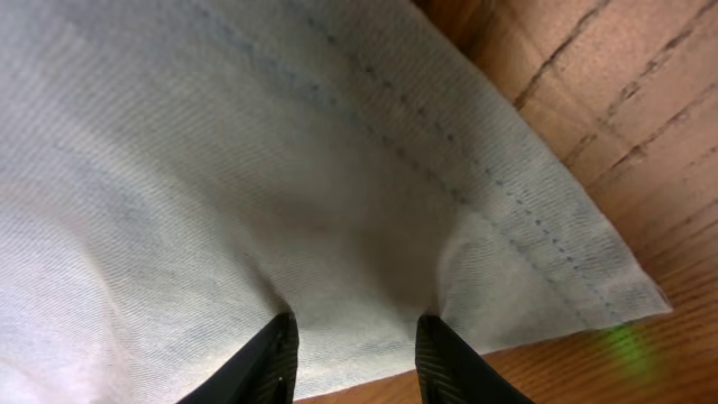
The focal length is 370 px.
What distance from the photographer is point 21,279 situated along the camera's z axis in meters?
0.093

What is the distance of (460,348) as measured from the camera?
71mm

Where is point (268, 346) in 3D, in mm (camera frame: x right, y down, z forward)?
(-18, 29, 73)

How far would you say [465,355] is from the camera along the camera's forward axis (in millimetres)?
68

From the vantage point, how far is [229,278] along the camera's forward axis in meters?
0.086

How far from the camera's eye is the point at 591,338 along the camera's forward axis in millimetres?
93

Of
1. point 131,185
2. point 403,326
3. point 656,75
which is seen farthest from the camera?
point 403,326

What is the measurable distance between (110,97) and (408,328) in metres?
0.083

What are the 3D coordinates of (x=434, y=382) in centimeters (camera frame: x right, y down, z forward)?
(1.7, 3.9, 7.7)

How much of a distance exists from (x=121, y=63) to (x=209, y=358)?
0.293 ft

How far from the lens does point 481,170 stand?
0.208 feet

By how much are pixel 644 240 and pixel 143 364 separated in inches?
5.43

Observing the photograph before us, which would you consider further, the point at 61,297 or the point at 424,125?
the point at 61,297

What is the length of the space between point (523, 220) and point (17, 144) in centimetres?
9.4

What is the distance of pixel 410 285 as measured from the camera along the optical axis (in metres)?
0.085

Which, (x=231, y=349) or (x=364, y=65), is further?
(x=231, y=349)

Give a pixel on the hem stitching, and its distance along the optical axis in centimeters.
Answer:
(539,225), 7.0 centimeters

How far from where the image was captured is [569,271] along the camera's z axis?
0.077 metres
